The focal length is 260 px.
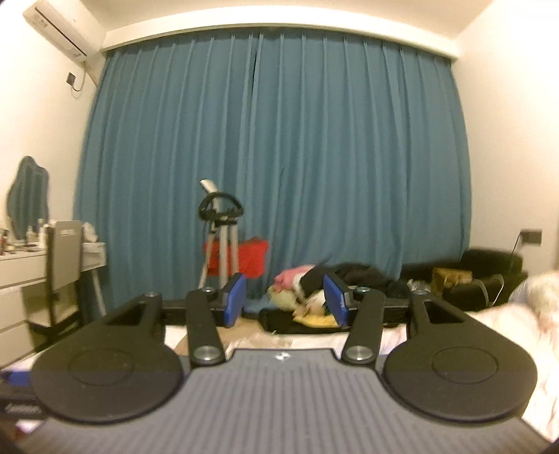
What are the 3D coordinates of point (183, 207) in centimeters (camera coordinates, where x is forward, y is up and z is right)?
(163.2, 5.9, -66.6)

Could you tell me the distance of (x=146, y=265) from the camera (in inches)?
63.04

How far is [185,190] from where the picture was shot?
1638 millimetres

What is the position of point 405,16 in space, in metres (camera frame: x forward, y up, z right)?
(1.412, 1.579, 0.955)

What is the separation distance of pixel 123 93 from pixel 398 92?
219.1cm

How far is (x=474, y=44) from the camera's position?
1266mm

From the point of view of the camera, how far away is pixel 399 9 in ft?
4.447

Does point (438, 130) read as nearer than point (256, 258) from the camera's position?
No

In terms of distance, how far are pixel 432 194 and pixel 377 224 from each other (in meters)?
0.482

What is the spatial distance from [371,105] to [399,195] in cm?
67.6

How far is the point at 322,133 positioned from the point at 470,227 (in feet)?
4.333

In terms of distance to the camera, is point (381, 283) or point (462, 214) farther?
point (462, 214)

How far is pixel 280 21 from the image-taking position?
1.553 m

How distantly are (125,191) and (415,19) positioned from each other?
2615 millimetres

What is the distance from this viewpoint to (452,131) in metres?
1.630

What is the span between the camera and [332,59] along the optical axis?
1.687 meters

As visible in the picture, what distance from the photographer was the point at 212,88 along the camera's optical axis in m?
1.674

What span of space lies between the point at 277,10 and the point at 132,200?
1817 millimetres

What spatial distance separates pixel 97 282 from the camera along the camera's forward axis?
1448 mm

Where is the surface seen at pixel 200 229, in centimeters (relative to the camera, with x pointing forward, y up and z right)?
(162.5, -8.7, -54.1)
